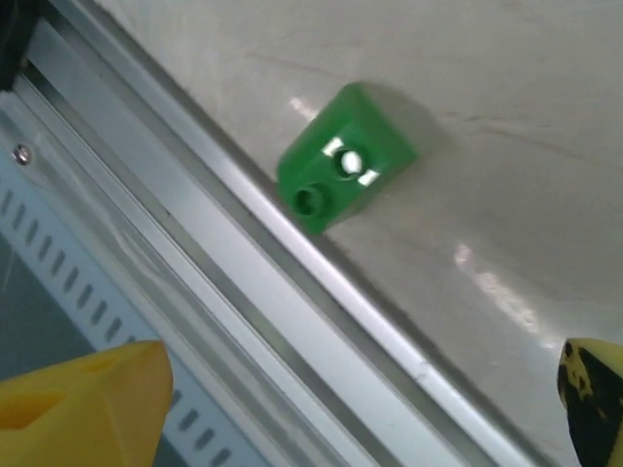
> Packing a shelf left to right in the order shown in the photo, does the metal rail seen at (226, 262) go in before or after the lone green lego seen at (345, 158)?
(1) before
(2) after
(1)
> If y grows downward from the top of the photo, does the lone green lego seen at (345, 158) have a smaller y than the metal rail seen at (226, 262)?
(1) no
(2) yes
(2)
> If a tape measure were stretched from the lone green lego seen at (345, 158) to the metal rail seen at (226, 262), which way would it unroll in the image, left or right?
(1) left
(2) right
(1)
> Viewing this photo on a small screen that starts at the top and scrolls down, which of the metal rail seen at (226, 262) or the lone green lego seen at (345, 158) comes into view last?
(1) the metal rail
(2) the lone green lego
(1)
